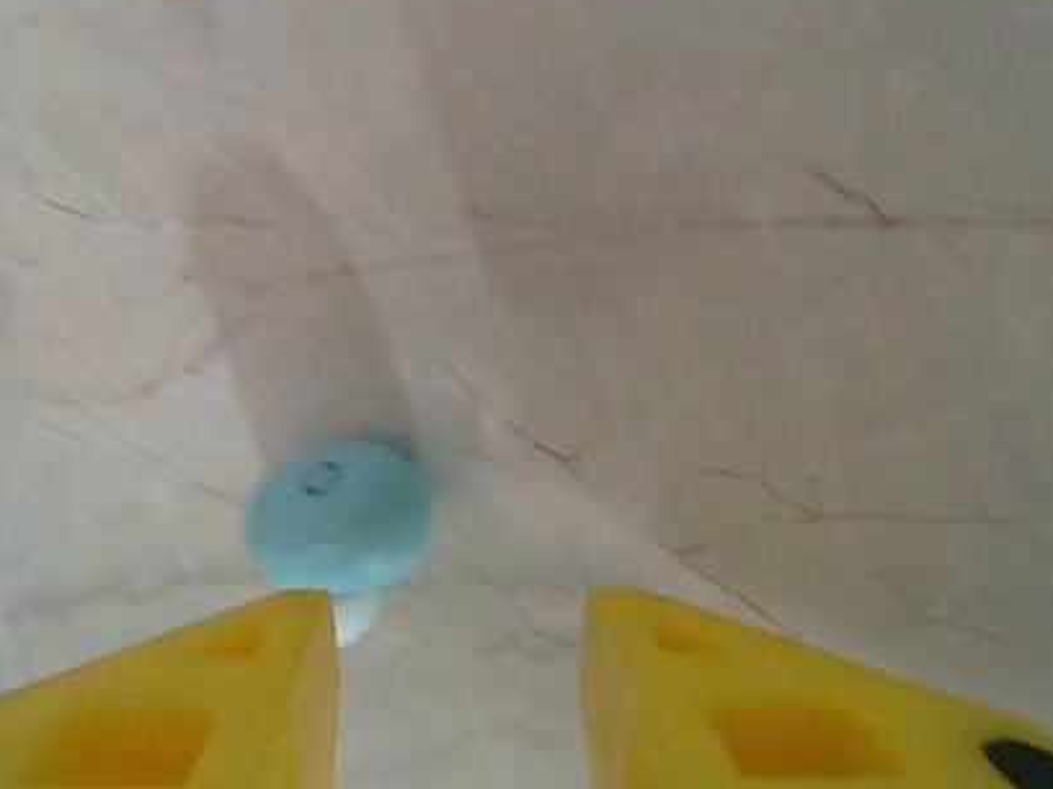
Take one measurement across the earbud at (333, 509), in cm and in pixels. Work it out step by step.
Actual span ≈ 1.8 cm
Edges: (285, 461), (402, 578)
Apparent span = √((402 - 285)² + (578 - 461)²) = 165 px
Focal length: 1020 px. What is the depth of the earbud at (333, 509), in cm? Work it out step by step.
Depth = focal length · actual span / apparent span = 1020 · 1.8 / 165 = 11.1 cm
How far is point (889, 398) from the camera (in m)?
0.09
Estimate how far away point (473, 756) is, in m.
0.12
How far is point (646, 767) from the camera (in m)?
0.07
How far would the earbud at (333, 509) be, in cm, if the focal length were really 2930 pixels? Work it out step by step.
Depth = focal length · actual span / apparent span = 2930 · 1.8 / 165 = 32.0 cm
